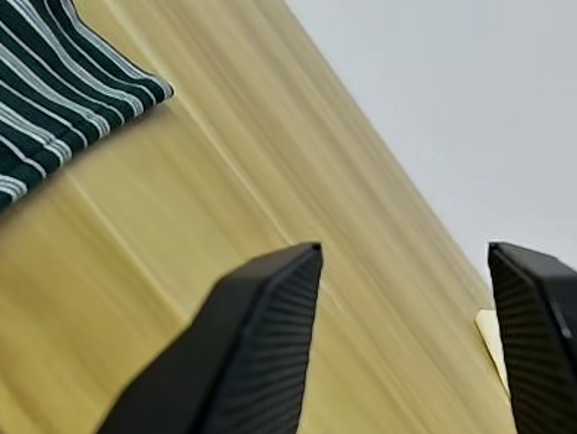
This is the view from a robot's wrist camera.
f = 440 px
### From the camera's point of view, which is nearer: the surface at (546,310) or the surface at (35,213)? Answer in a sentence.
Comparing the surface at (546,310) with the surface at (35,213), the nearer to the camera is the surface at (546,310).

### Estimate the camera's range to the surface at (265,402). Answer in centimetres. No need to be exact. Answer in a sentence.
In this image, the depth of the surface at (265,402) is roughly 7cm.

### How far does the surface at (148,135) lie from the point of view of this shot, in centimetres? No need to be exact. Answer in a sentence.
The distance from the camera to the surface at (148,135) is 25cm.

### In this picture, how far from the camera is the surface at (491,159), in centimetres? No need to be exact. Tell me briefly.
The surface at (491,159) appears at a camera distance of 56cm.

